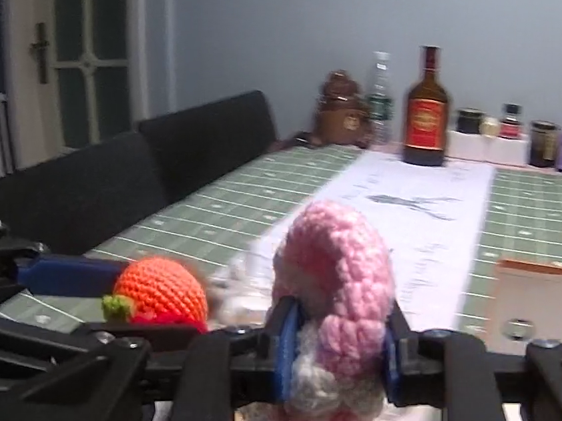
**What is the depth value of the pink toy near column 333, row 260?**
12 centimetres.

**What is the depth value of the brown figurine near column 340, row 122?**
118 centimetres.

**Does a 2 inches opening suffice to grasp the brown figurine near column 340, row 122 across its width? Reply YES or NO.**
NO.

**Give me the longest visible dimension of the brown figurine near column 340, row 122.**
18 centimetres.

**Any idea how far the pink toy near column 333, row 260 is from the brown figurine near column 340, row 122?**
Close to 108 centimetres.

